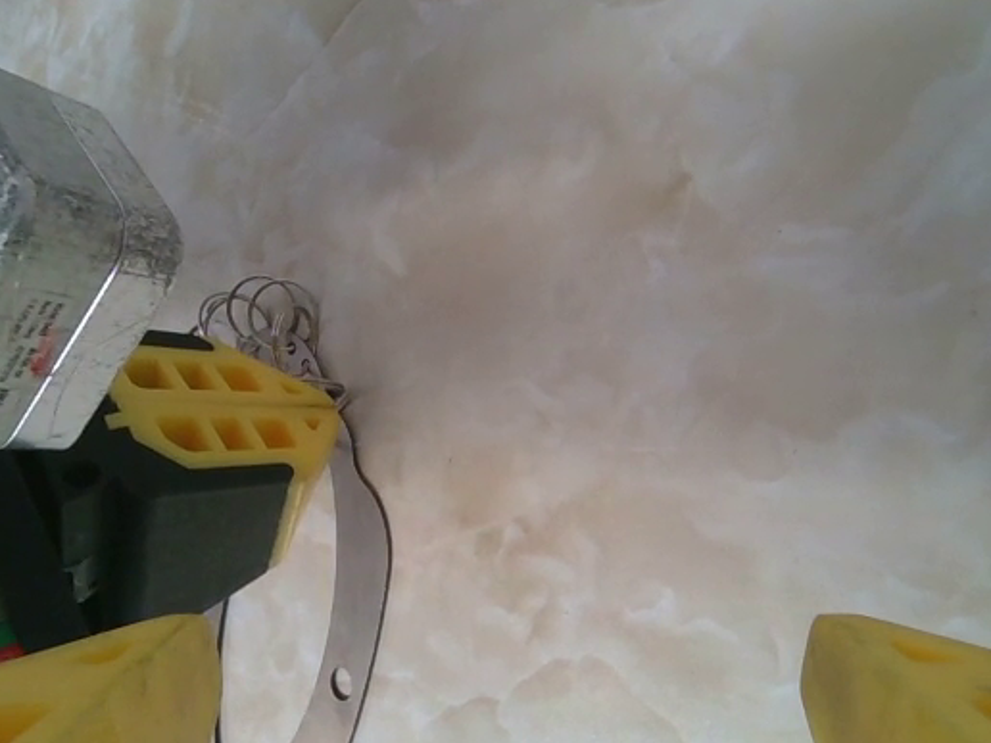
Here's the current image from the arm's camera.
Q: How much should the end effector move right or left, up or down, and forward or back to get to the printed label near (31, 348)? Reply in plain English.
A: In the end effector's own frame, reaching the printed label near (31, 348) takes a move of 0.067 m to the left, 0.029 m up and 0.027 m forward.
